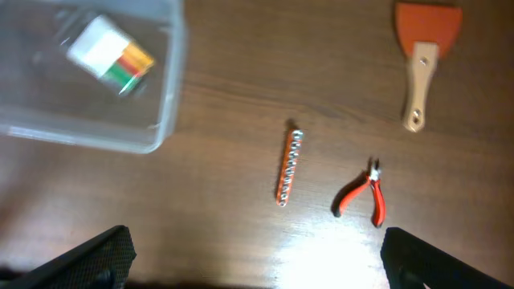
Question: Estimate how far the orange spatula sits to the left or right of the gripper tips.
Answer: Right 253 mm.

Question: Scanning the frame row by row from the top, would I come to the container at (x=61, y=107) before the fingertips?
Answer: Yes.

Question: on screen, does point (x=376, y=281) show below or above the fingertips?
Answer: Below.

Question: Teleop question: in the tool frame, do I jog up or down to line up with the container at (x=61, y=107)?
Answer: Down.

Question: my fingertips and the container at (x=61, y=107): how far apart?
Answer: 417 mm.

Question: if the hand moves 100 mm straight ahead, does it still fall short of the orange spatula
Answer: Yes.

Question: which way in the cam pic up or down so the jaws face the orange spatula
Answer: Up.

